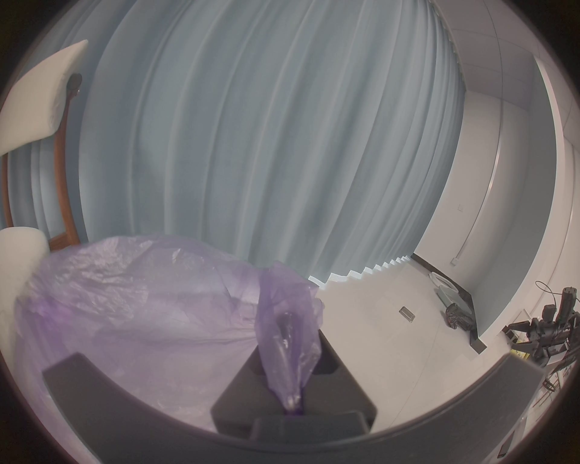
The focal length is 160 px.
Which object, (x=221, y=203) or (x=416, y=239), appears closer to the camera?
(x=221, y=203)

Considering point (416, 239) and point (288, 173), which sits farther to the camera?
point (416, 239)

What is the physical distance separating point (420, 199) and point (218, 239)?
1555mm

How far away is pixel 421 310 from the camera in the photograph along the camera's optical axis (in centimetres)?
90.7

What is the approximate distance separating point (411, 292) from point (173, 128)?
1.722 meters

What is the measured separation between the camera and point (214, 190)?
417 millimetres

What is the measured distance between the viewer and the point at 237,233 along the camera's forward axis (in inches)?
17.27

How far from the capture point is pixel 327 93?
0.362m

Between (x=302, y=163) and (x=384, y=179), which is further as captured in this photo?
(x=384, y=179)

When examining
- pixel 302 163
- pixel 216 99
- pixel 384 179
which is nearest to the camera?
pixel 216 99

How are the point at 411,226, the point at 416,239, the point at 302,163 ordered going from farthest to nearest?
the point at 416,239 > the point at 411,226 > the point at 302,163

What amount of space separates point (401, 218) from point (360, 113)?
3.034 feet

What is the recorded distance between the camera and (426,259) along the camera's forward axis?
5.827ft

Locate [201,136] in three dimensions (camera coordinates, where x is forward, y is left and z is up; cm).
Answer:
(32.6, 22.3, 24.4)

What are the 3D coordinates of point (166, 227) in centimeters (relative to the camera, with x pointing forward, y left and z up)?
(32.6, 30.5, 1.4)

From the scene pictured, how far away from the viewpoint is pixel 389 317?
0.801m

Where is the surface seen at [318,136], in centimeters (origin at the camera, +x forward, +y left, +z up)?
(41.5, -8.3, 28.6)

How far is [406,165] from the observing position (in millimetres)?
778

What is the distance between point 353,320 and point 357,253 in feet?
1.378

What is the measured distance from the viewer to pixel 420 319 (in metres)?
0.814

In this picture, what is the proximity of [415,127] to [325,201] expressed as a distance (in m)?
0.778

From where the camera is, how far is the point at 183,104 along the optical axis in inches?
8.88

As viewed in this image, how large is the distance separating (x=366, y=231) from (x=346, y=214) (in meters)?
0.259
